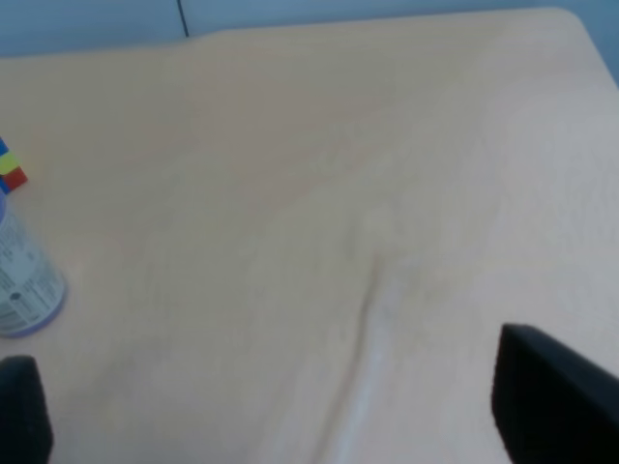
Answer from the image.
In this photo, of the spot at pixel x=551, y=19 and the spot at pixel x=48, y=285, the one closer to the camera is the spot at pixel x=48, y=285.
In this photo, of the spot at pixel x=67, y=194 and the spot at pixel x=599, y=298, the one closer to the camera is the spot at pixel x=599, y=298.
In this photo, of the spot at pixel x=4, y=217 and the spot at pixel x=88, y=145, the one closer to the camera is the spot at pixel x=4, y=217.
